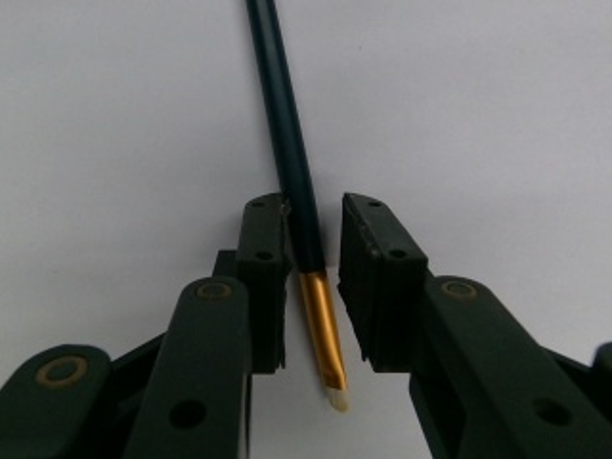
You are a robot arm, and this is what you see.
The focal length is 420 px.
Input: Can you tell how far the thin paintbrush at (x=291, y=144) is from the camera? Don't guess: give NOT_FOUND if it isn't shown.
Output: 10.4cm
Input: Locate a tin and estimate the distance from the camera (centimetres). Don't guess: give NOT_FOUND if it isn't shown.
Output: NOT_FOUND
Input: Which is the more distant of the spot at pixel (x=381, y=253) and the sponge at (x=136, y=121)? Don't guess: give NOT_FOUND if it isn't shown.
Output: NOT_FOUND
